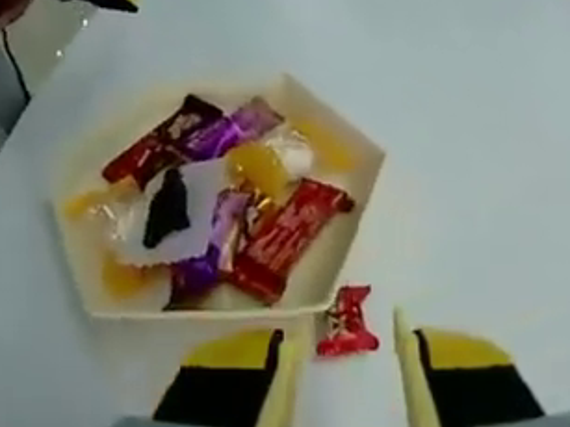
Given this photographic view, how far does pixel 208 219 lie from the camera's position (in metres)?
0.20

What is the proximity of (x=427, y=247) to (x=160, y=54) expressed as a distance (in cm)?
31.9

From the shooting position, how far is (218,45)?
1.266 ft

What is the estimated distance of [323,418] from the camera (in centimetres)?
17.5

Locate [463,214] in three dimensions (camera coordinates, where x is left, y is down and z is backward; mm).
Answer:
(-126, 3, -258)

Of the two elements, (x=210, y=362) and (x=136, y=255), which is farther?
(x=136, y=255)

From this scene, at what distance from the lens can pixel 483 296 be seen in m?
0.22

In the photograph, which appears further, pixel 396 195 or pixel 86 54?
pixel 86 54

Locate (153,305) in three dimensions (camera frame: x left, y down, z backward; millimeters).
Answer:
(73, 51, -202)

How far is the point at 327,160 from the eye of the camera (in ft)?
0.87

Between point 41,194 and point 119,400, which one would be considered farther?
point 41,194

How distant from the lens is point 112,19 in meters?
0.43

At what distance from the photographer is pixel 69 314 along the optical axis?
7.85 inches

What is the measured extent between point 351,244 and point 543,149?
24.8cm

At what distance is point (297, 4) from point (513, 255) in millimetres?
416

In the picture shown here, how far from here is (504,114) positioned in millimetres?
340

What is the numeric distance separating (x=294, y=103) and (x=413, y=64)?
18.1 centimetres

